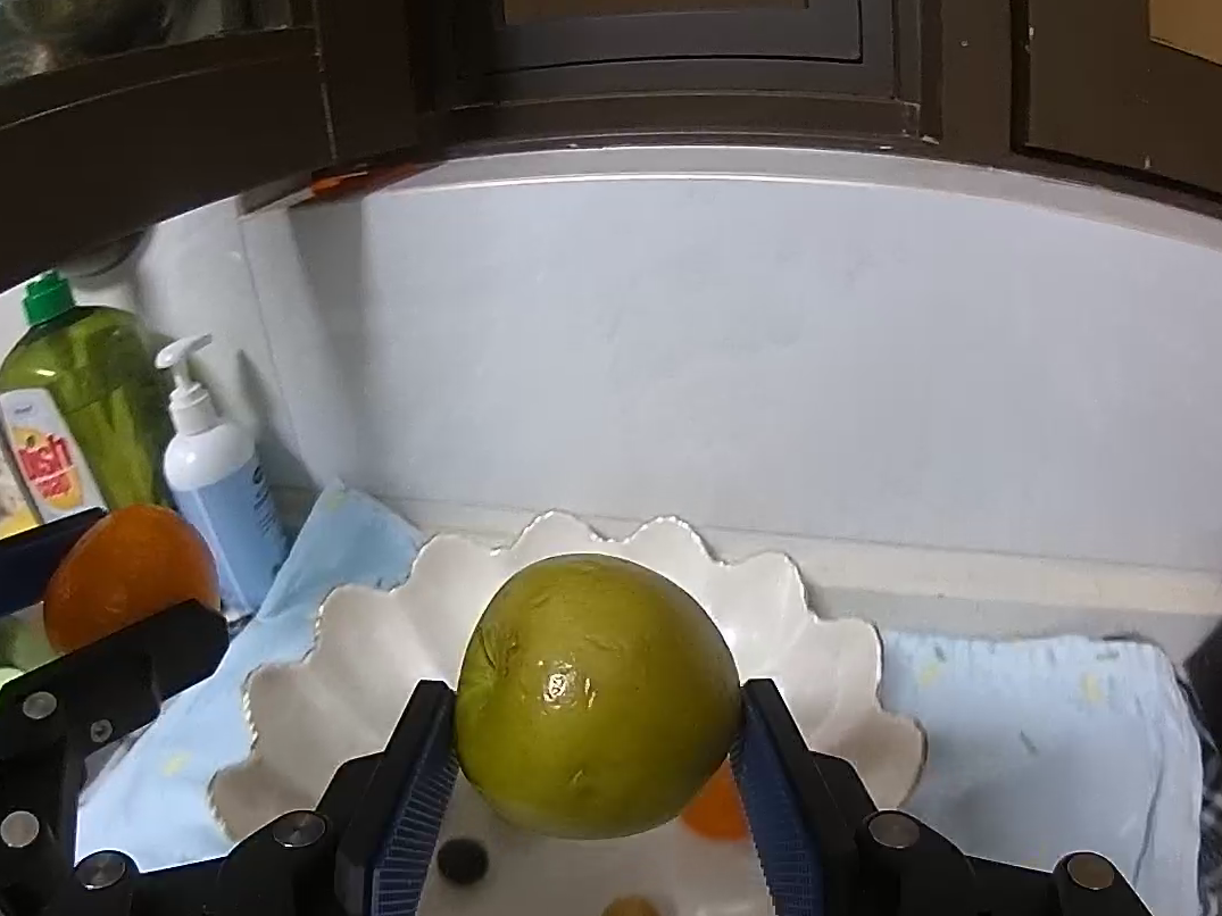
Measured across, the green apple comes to 4.5 centimetres.
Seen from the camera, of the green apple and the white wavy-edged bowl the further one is the white wavy-edged bowl.
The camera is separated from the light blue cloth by 28.7 centimetres.
